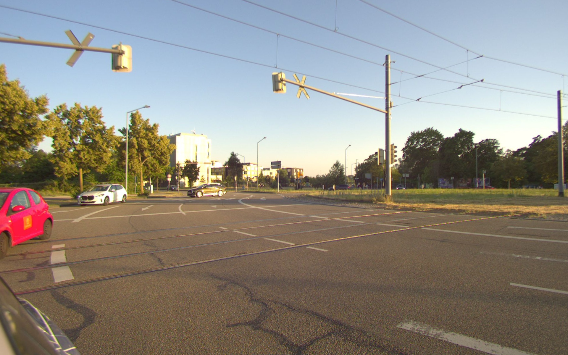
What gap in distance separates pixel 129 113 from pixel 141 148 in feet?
16.1

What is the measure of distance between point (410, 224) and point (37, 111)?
22.0 metres

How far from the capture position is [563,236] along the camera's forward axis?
7258 mm

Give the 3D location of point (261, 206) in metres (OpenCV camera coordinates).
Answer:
(-1.12, 1.82, 18.13)

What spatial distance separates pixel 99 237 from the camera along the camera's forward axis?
8378 mm

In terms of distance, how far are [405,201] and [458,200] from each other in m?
4.23

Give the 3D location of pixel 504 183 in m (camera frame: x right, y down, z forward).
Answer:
(56.95, 1.78, 74.59)

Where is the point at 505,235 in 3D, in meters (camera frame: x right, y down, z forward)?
(5.70, 1.45, 7.45)

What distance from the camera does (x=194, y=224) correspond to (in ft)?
35.6

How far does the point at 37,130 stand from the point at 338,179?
6518 centimetres

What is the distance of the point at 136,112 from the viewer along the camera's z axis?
123 feet

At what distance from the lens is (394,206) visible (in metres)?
16.1

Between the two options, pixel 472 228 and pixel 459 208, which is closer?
pixel 472 228

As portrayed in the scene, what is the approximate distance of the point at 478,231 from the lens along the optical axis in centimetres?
819

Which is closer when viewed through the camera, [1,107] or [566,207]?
[566,207]

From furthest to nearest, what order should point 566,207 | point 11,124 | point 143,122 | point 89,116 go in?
point 143,122
point 89,116
point 11,124
point 566,207

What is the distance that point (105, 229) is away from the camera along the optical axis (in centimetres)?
992

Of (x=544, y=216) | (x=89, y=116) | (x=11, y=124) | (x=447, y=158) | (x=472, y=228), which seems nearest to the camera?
(x=472, y=228)

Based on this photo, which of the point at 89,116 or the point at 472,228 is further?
the point at 89,116

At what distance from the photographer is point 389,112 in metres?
17.6

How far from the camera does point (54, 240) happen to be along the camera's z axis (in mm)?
7962

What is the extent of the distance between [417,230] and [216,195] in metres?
29.1

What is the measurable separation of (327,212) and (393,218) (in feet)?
11.2
